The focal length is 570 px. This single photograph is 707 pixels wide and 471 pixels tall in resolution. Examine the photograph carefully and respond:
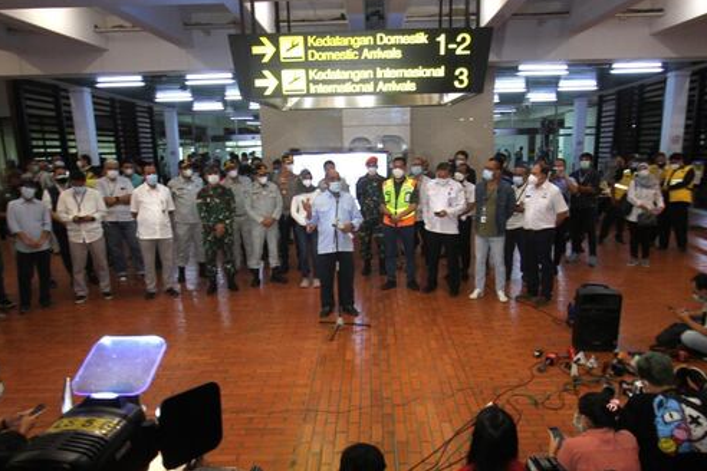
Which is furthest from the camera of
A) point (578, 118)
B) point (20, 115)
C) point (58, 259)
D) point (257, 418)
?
point (578, 118)

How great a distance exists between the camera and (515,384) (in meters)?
4.87

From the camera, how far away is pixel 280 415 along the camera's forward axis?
443cm

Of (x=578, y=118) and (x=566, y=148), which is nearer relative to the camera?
(x=578, y=118)

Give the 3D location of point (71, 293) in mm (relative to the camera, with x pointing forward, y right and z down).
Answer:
(8264, -4082, 857)

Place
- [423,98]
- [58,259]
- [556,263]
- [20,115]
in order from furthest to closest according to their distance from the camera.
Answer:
1. [20,115]
2. [58,259]
3. [556,263]
4. [423,98]

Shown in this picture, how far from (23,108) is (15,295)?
7291 millimetres

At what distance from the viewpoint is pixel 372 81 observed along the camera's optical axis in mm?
5064

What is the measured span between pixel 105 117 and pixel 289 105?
13725mm

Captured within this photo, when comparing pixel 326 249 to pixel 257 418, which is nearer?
pixel 257 418

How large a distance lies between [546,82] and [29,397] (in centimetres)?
1658

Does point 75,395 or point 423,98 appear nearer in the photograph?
point 75,395

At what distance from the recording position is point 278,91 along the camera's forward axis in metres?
5.07

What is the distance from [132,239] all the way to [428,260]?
462 centimetres

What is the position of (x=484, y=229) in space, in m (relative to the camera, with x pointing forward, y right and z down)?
(7.25, 1.67, -0.07)

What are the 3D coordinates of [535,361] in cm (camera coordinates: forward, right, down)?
(534, 174, 121)

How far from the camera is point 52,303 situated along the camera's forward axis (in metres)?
7.77

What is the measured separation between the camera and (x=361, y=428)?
420cm

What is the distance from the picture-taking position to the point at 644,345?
225 inches

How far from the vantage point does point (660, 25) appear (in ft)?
35.0

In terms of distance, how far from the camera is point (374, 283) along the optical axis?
333 inches

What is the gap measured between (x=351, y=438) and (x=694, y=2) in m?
9.14

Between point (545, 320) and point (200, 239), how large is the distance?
17.8 feet
